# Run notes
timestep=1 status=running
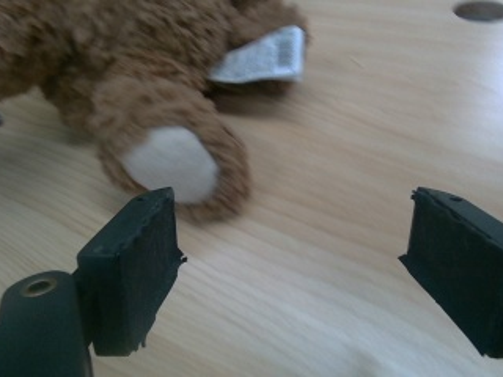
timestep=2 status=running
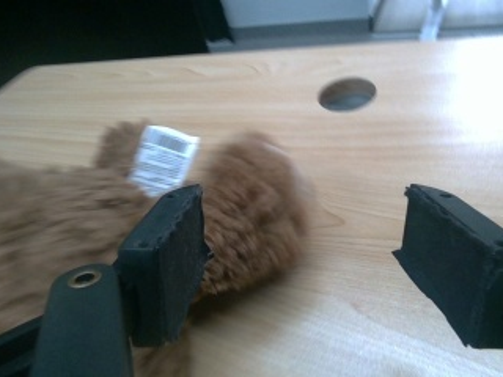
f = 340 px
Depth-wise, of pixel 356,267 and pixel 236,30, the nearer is pixel 356,267.
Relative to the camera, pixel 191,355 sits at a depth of 7.3 inches.
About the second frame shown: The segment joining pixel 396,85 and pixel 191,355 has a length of 10.2 inches.
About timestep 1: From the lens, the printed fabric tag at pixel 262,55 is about 9.3 inches away.
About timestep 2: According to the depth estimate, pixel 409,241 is 3.7 inches from the camera.
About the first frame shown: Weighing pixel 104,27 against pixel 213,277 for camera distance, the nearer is pixel 213,277.
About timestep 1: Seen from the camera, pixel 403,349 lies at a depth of 5.5 inches.
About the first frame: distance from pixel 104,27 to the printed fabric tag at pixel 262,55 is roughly 4.0 inches
